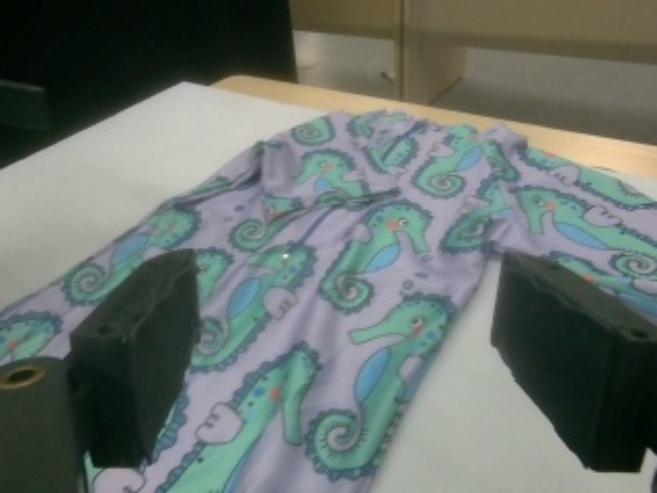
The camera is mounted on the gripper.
1. So how far away from us is the onesie @ (354, 255) in this picture?
12.1 inches
2. How long would a straight line from point (132, 210) to the onesie @ (354, 255) be?
8.6 inches
3. Point (132, 210) closer than 6.7 inches to the lens? Return a boolean.
false
